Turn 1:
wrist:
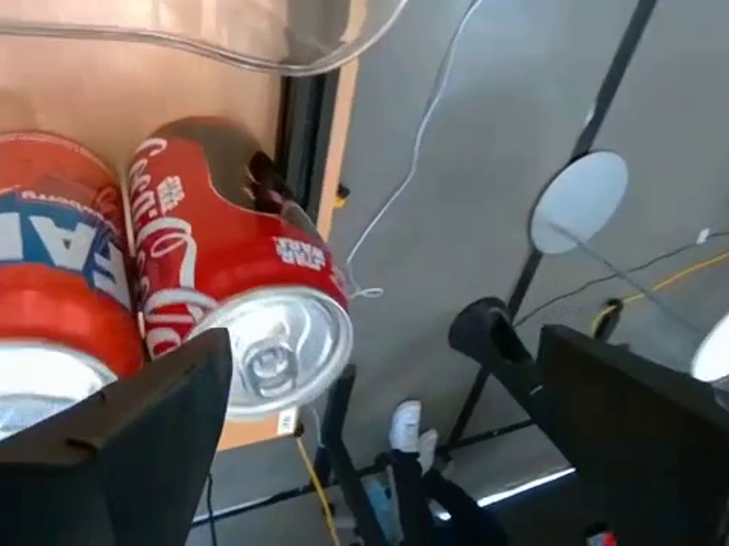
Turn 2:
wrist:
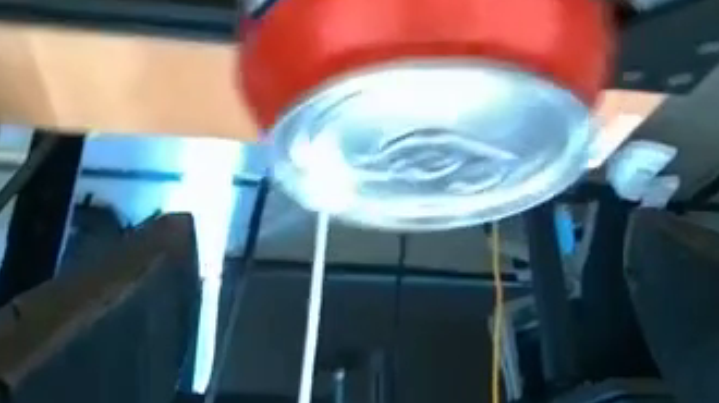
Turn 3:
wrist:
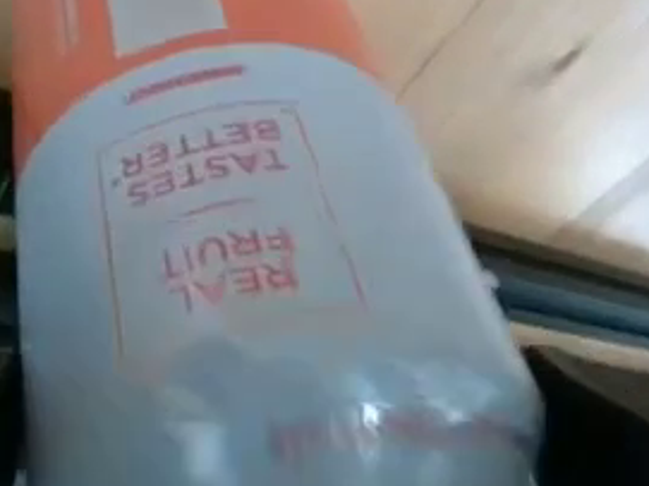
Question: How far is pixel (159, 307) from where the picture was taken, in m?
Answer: Maybe 0.09 metres.

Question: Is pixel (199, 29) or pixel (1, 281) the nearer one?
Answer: The nearer one is pixel (199, 29).

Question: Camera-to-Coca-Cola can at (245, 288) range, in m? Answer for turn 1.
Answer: Close to 0.13 metres.

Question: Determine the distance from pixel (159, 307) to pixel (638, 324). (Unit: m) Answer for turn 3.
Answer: Roughly 0.26 metres in a straight line.

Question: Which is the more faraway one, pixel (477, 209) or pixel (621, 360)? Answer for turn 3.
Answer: I think pixel (621, 360).

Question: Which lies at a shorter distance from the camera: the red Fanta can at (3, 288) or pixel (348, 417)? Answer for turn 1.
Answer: Looks like the red Fanta can at (3, 288).

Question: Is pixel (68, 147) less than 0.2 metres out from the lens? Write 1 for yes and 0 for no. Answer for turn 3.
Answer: 1

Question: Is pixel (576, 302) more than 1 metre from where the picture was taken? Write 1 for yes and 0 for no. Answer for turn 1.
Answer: 1

